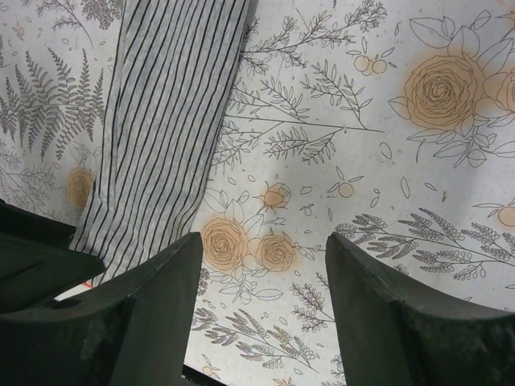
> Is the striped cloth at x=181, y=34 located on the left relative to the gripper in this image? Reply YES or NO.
YES
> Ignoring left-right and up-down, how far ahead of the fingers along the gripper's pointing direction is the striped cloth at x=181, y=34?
15.1 cm
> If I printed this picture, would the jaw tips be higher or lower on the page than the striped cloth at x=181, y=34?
lower
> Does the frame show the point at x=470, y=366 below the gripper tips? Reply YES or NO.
YES
